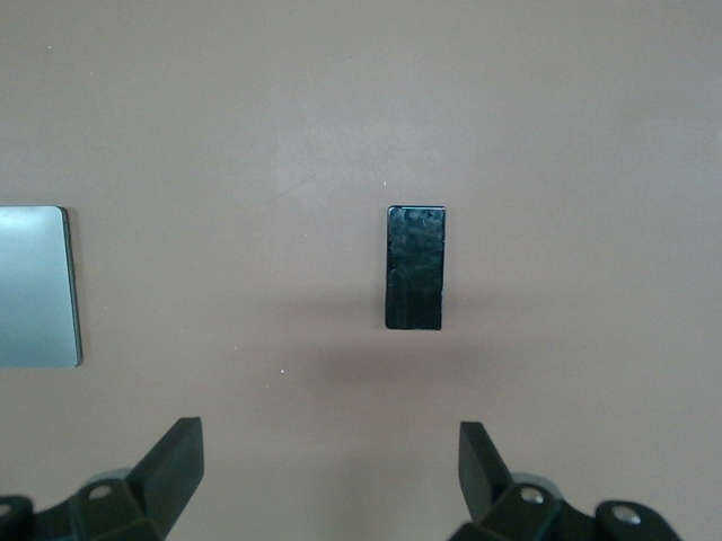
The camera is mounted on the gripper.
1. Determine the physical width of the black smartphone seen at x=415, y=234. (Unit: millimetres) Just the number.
70
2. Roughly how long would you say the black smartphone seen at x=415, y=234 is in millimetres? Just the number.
156
